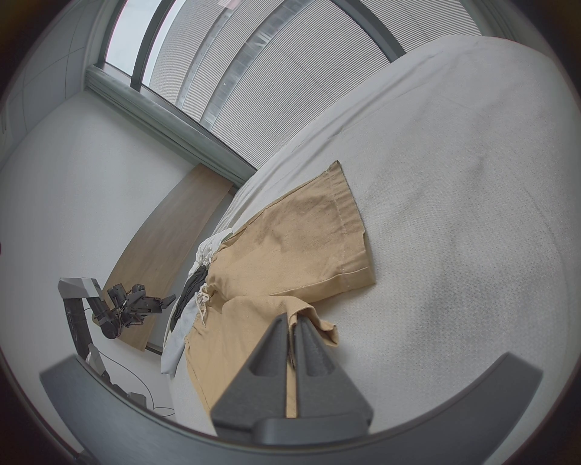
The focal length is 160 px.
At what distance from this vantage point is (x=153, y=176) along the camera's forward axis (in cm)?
101.8

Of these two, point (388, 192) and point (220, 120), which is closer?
point (388, 192)

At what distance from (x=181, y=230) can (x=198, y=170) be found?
0.60 m

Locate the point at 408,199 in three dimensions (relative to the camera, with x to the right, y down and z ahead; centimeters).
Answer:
(10.6, -3.1, 11.9)

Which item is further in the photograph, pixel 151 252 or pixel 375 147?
pixel 151 252

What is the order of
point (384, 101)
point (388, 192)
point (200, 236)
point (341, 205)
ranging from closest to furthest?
point (388, 192) < point (341, 205) < point (384, 101) < point (200, 236)

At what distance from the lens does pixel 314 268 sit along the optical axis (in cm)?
14.1

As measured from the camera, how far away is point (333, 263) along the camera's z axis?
0.402ft

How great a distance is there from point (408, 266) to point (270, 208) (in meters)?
0.30

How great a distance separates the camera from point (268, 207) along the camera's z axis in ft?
1.23

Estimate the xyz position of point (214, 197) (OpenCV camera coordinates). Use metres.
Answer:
(-0.658, -0.314, 1.267)

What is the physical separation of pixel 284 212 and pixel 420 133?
0.806ft

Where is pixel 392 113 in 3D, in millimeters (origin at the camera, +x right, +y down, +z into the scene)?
(187, -220, 210)

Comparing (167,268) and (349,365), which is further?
(167,268)

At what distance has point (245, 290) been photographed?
0.561ft

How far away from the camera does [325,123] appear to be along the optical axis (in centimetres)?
50.1

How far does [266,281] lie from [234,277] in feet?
0.20

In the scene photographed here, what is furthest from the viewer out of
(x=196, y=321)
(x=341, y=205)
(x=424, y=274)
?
(x=196, y=321)

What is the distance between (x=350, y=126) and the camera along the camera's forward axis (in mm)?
313

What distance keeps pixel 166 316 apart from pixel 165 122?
1482mm

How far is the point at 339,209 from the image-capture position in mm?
183

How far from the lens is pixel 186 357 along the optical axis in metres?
0.27

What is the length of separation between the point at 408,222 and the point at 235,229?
22.46 inches
